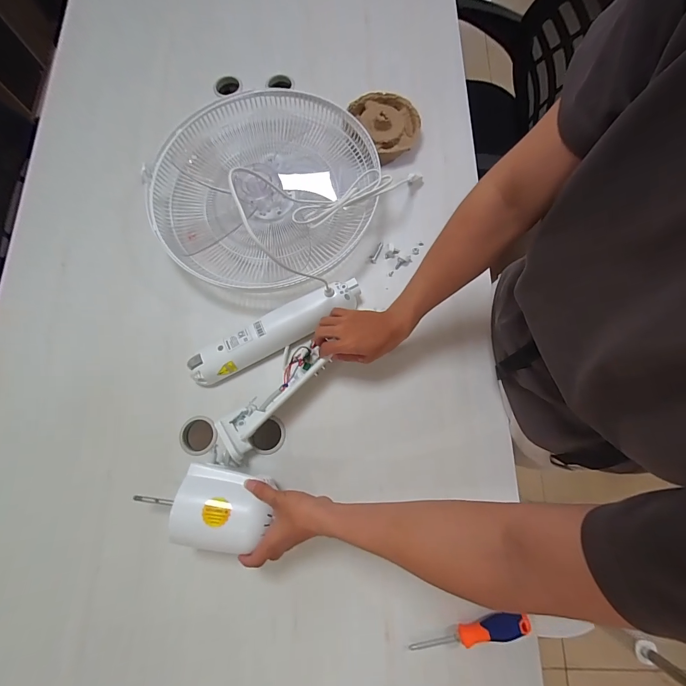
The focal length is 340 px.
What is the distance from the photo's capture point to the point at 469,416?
635mm

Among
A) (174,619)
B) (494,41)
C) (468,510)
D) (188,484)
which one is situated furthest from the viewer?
(494,41)

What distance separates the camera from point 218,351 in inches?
24.02

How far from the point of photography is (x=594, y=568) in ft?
0.781

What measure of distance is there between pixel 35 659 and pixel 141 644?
15.9 cm

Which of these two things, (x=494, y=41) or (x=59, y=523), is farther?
(x=494, y=41)

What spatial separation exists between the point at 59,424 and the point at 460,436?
0.764 metres

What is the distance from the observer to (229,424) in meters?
0.571

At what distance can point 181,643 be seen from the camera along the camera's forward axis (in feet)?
1.831

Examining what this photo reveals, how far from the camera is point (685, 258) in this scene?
227mm

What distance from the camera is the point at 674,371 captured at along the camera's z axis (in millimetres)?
244

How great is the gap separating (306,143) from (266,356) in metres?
0.461

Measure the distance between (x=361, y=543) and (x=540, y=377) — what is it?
33.0 centimetres

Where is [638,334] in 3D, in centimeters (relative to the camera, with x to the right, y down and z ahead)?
(23.2, -0.7, 26.9)

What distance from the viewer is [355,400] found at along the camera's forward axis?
643 mm

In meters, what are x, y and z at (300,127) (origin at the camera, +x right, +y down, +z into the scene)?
(-0.091, -0.458, 0.730)

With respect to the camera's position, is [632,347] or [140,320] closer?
[632,347]

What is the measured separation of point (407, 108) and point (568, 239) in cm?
56.9

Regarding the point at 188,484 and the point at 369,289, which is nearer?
the point at 188,484

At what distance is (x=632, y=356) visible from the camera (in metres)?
0.280

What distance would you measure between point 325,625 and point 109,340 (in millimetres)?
653

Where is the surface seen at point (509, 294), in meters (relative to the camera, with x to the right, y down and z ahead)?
(0.254, -0.073, 0.521)

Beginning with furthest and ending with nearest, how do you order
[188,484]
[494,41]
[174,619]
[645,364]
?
[494,41] → [174,619] → [188,484] → [645,364]
